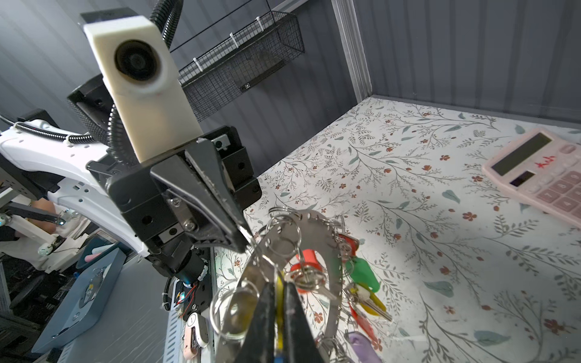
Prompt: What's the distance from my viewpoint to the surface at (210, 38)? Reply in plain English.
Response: Maybe 58.6 cm.

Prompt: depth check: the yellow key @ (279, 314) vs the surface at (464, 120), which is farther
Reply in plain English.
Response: I think the surface at (464, 120).

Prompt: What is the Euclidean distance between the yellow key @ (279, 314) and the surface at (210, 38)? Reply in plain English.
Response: 69.0 cm

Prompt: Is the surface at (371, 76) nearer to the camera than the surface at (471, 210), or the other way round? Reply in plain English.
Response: Should be the surface at (471, 210).

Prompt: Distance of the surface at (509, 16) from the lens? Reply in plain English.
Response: I'd say 37.0 cm.

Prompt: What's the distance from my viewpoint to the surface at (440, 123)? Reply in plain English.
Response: Maybe 49.8 cm.

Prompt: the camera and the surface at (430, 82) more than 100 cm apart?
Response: No.

